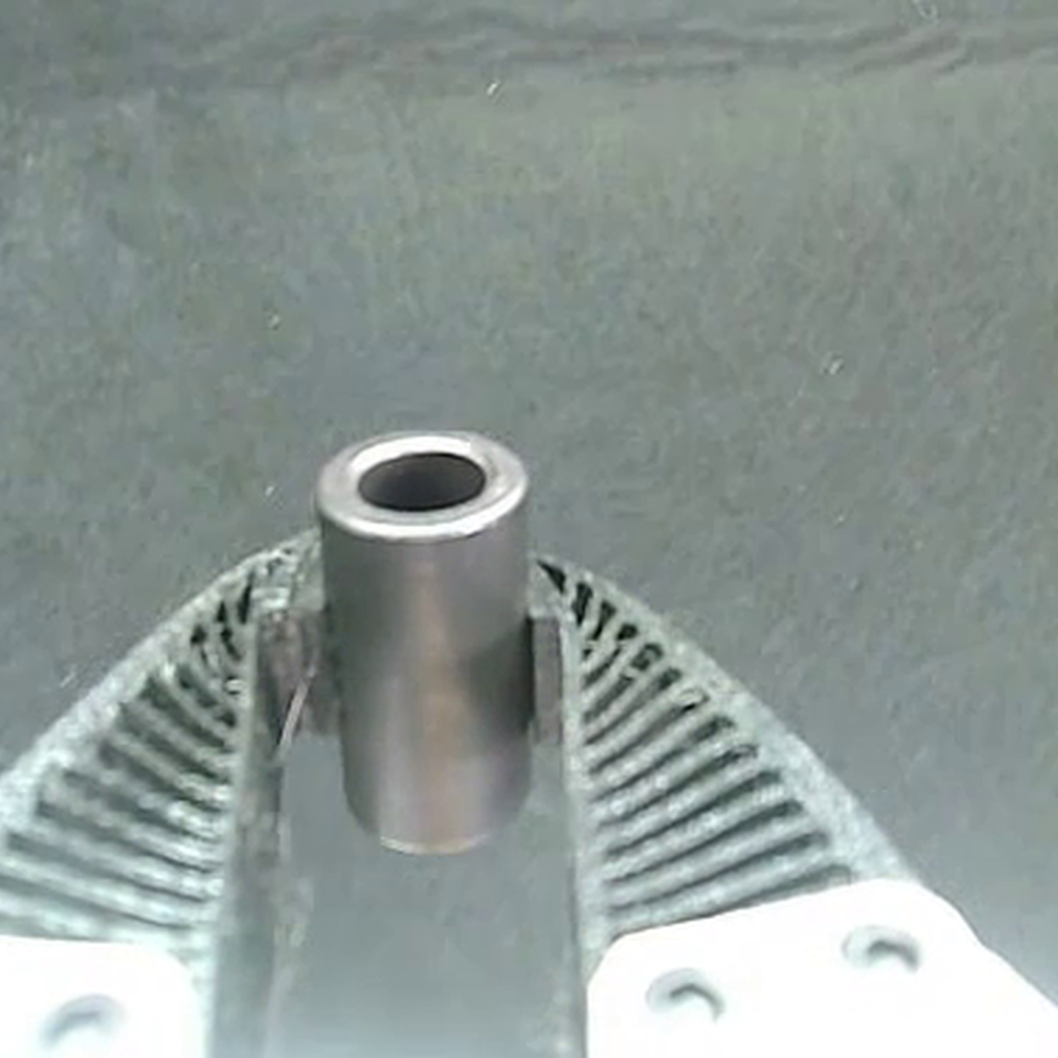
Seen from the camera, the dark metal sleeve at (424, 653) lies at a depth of 11 centimetres.
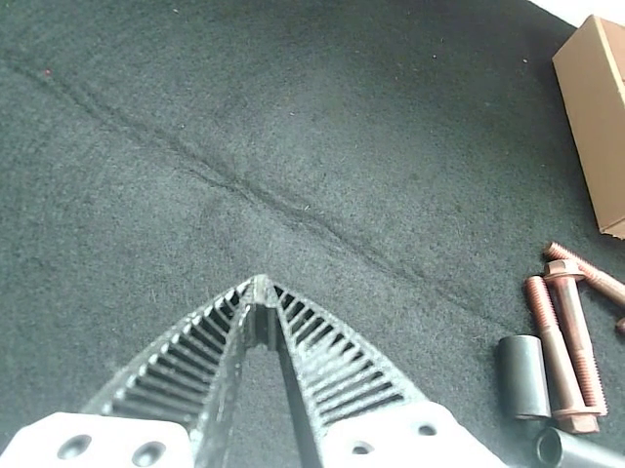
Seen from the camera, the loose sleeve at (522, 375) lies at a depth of 19 centimetres.
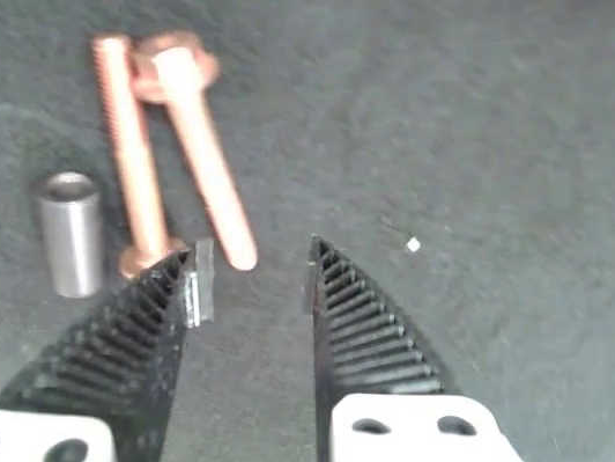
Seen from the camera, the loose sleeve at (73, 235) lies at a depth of 15 centimetres.
